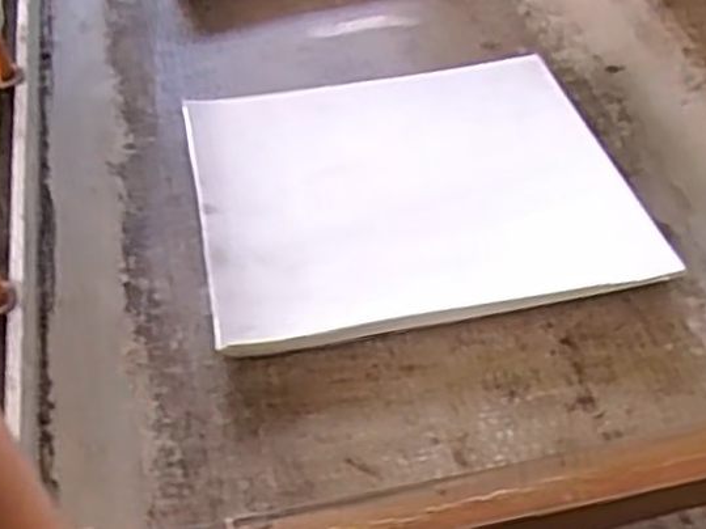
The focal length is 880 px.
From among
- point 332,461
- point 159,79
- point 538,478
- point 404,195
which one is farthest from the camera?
point 159,79

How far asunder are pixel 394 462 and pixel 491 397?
65 millimetres

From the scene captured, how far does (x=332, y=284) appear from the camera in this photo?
1.639 ft

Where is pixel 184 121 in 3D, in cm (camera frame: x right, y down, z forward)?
(-11.7, -9.9, 60.9)

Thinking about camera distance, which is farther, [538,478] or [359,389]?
[359,389]

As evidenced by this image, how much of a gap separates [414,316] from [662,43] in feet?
1.10

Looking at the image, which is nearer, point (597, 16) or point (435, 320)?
point (435, 320)

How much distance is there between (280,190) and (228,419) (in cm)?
15.6

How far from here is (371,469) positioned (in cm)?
44.6

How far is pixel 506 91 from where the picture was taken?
623 millimetres

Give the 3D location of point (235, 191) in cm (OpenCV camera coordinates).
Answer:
(-7.4, -4.5, 54.9)

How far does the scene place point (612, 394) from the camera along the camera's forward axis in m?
0.47

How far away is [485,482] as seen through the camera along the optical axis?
0.39 meters

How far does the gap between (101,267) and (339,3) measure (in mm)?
312

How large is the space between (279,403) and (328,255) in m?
0.10

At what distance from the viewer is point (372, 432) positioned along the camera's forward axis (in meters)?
0.46

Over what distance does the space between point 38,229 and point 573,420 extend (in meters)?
0.34

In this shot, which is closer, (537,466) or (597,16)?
(537,466)

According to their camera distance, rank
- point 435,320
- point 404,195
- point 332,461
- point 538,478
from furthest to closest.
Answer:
1. point 404,195
2. point 435,320
3. point 332,461
4. point 538,478

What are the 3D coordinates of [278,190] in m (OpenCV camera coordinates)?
(-0.047, -0.046, 0.549)

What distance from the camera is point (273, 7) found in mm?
709

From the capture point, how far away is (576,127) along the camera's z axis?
0.60m

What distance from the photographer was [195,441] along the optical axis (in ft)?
1.49
